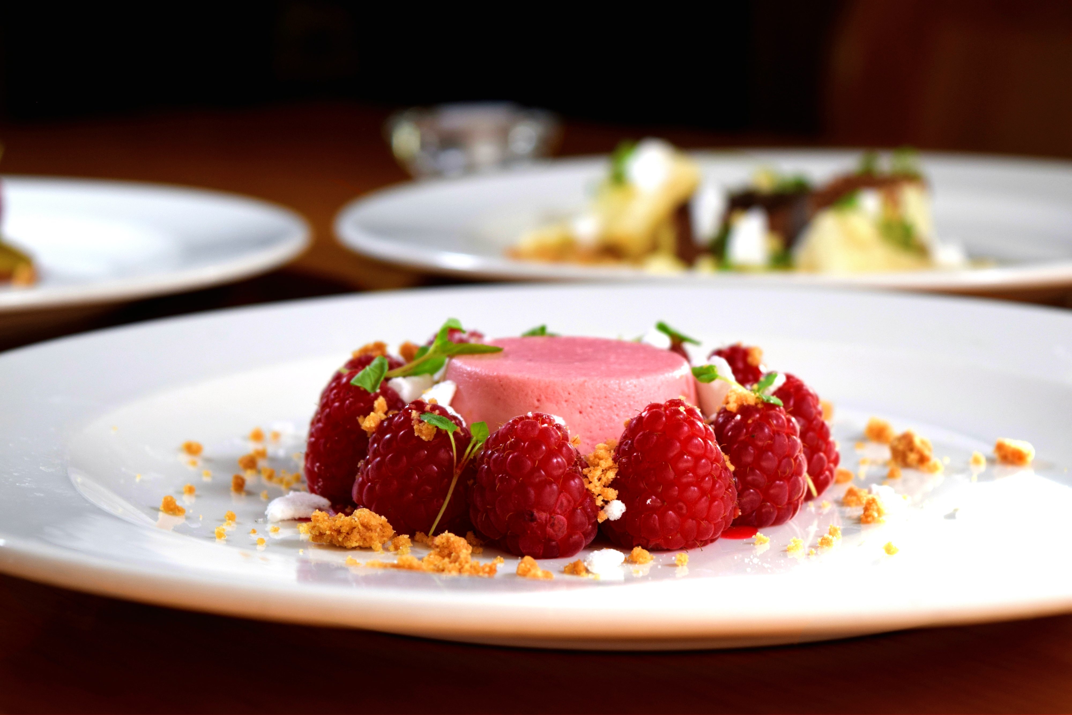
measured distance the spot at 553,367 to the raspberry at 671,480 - 56 millimetres.
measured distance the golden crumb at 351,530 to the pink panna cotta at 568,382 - 61 millimetres.
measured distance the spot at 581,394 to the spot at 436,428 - 41 millimetres.
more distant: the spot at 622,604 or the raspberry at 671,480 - The raspberry at 671,480.
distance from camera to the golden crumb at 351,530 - 330 millimetres.
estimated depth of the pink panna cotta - 371 millimetres.
